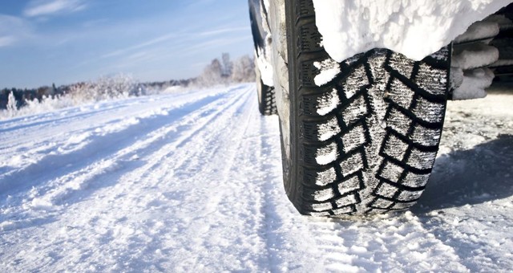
Seen from the camera, the wheel seen at (264, 95) lies at a depth of 311 cm.
